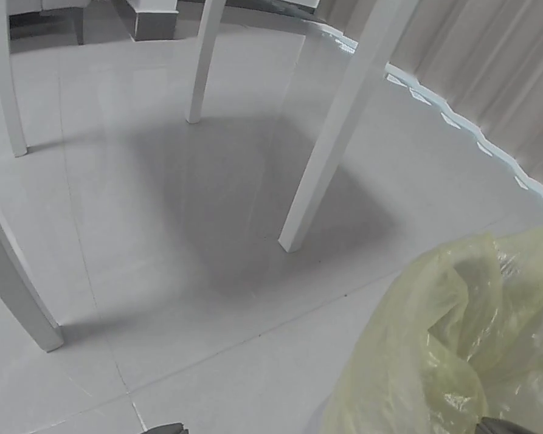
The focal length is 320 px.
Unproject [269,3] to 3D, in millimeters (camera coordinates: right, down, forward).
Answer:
(-49, -1313, 1790)

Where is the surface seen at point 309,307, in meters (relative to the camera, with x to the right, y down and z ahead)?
(0.050, 0.120, 0.406)

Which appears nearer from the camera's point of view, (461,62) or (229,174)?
(229,174)

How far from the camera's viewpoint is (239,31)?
131.3 centimetres

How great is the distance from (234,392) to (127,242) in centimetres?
24.3

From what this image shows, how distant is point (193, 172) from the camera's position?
0.550 m

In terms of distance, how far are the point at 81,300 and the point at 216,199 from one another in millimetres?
253

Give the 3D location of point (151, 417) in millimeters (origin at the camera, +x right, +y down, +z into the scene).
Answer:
(-128, 193, 269)

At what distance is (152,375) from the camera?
0.300 metres

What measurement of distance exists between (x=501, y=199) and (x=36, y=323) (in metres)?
1.150

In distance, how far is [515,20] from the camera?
3.202 feet

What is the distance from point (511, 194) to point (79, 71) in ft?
4.516

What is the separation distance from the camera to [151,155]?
0.558m

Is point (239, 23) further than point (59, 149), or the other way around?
point (239, 23)

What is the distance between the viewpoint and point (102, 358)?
29.9 centimetres

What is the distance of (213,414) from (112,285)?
7.72 inches

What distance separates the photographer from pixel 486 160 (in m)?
1.095

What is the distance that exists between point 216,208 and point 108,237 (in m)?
0.166

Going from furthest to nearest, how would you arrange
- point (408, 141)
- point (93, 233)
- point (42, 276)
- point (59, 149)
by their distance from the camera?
point (408, 141), point (59, 149), point (93, 233), point (42, 276)

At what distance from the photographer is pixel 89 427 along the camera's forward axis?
0.247m

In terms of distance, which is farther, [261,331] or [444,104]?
[444,104]

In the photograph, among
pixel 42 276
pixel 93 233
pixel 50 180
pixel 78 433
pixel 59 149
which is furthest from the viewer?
pixel 59 149

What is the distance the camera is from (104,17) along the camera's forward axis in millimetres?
1114
